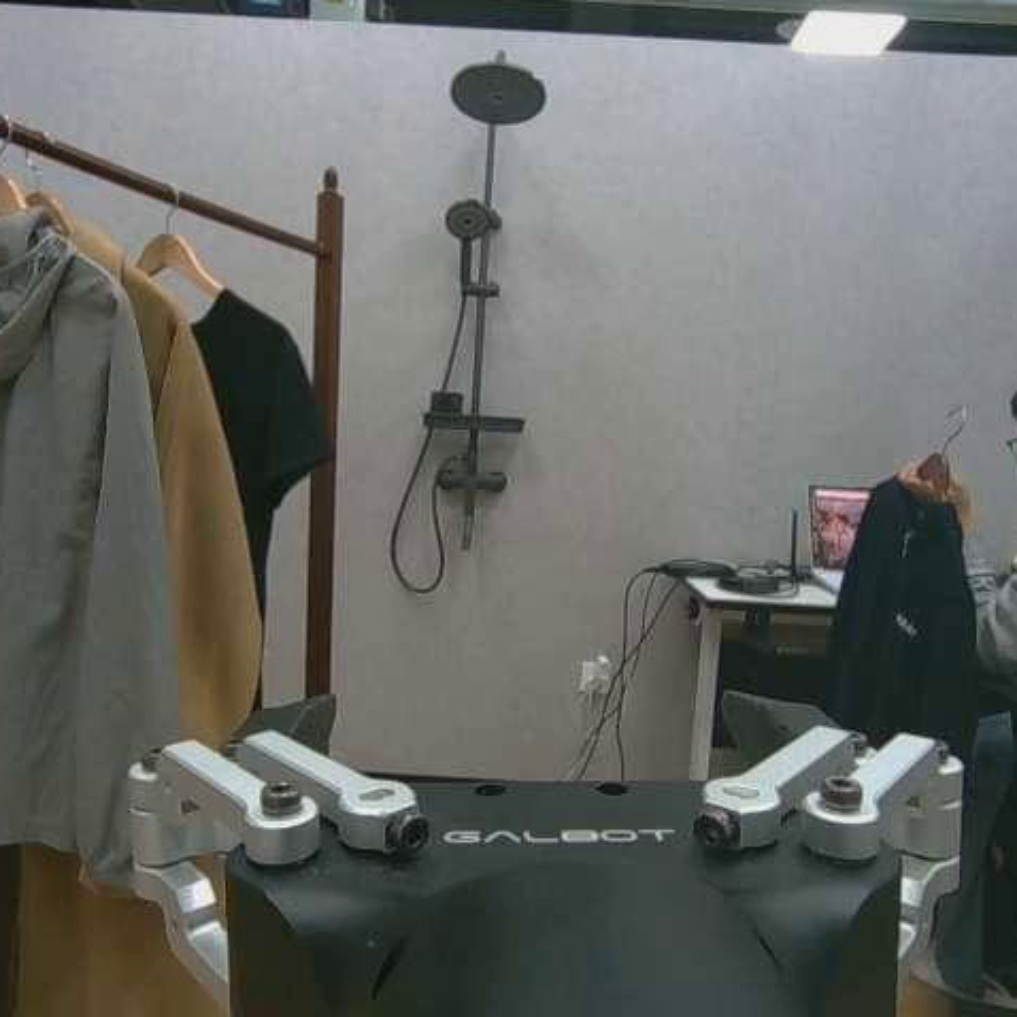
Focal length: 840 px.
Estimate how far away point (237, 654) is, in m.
0.98
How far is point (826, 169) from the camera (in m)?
2.35
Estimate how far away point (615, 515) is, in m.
2.46
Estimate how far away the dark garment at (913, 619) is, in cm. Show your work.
Physical span ≈ 26.1 cm
Endpoints: (836, 622), (974, 618)
Span in pixels = √((974 − 836)² + (622 − 618)²) = 138 px
Distance from the camera = focal length × physical span / span in pixels = 840 × 26.1 / 138 = 158.9 cm
